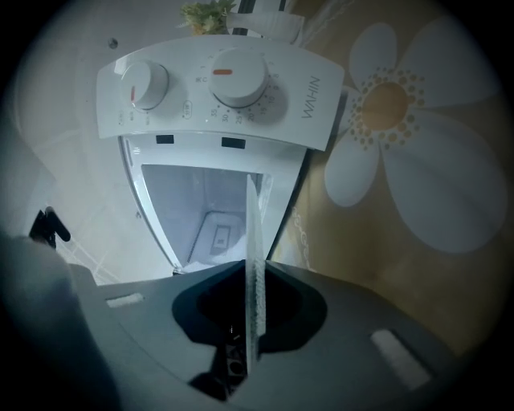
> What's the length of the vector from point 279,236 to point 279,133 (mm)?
184 mm
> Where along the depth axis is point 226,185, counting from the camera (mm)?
422 mm
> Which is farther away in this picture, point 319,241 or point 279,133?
Point 319,241
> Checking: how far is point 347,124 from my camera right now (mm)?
81 mm
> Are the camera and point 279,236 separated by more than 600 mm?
No
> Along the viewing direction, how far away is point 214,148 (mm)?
116 mm
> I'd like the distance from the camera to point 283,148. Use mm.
120 mm
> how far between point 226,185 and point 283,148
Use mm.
329 mm
